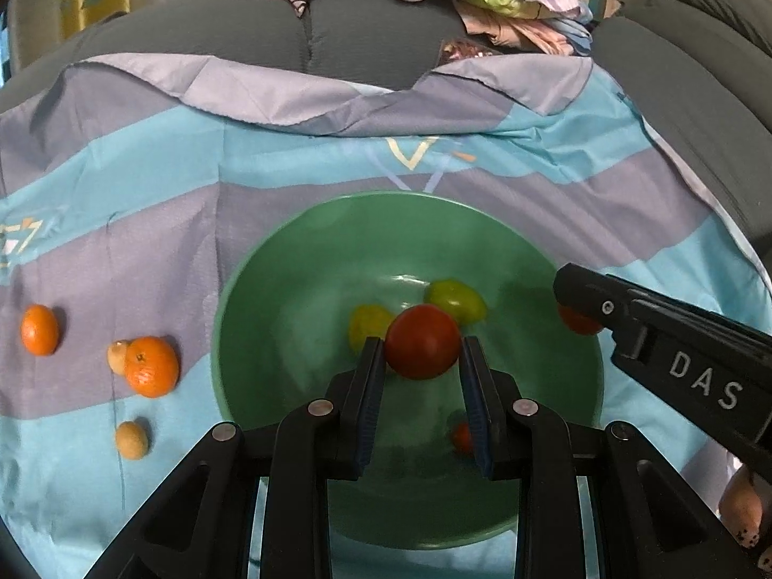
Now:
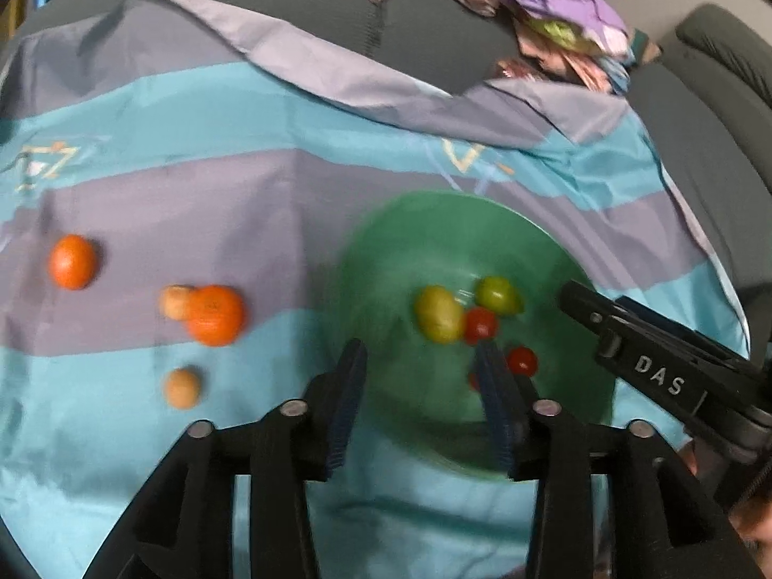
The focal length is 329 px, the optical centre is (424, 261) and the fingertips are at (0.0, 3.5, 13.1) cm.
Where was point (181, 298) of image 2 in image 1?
[121, 354]
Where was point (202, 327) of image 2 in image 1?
[139, 380]
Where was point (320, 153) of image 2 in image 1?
[247, 182]
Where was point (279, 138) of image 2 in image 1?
[209, 175]
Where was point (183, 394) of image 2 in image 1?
[133, 446]
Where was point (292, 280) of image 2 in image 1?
[213, 321]
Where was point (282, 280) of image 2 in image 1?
[207, 322]
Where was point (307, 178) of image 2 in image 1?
[233, 210]
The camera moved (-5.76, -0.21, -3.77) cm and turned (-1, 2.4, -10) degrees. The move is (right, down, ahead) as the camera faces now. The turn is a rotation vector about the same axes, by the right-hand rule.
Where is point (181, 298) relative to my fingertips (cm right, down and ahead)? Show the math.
Match in image 1: (121, 354)
Lens distortion: too large to triangulate
Depth: about 17.8 cm
Right of the camera: about -16.5 cm
Down from the camera: about 2.5 cm
Offset = (right, down, depth) - fingertips = (-16.5, 2.5, 17.8) - (0.0, 3.5, 13.1) = (-16.5, -1.0, 4.7) cm
Would closing now pinch that exact spot? no
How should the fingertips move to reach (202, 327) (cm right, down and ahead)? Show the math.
Match in image 1: (139, 380)
Lens distortion: too large to triangulate
Depth: about 16.8 cm
Right of the camera: about -13.8 cm
Down from the camera: about 4.1 cm
Offset = (right, down, depth) - fingertips = (-13.8, 4.1, 16.8) - (0.0, 3.5, 13.1) = (-13.8, 0.6, 3.7) cm
Would closing now pinch that exact spot? no
